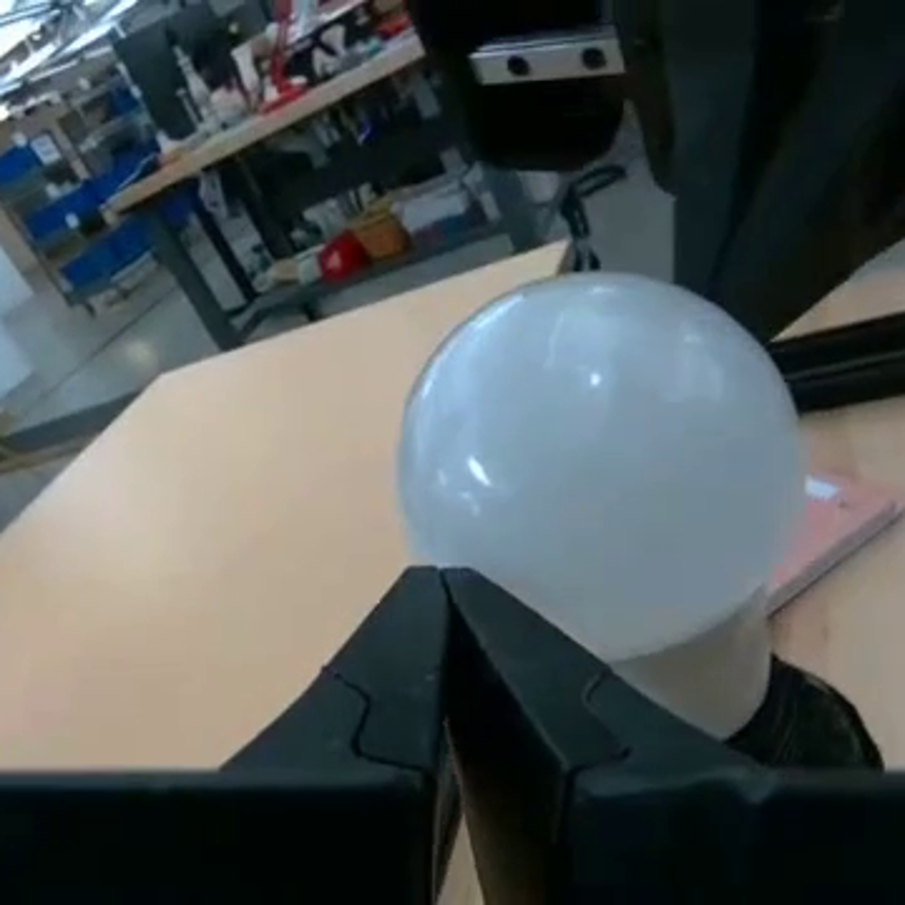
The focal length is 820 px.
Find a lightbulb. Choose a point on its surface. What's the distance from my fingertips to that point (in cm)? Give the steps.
Where the fingertips would meet: at (444, 601), depth: about 11.0 cm
Lightbulb: at (599, 463), depth: about 10.5 cm
Ahead = object depth - fingertip depth = 10.5 - 11.0 = -0.5 cm
Right of the fingertips: about 2.0 cm
Down from the fingertips: about -1.9 cm
Straight-line distance = sqrt(ahead^2 + right^2 + down^2) = sqrt((-0.5)^2 + 2.0^2 + (-1.9)^2) = 2.8 cm
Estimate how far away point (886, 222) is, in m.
0.150
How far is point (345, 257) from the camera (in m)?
2.818
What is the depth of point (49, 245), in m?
5.278
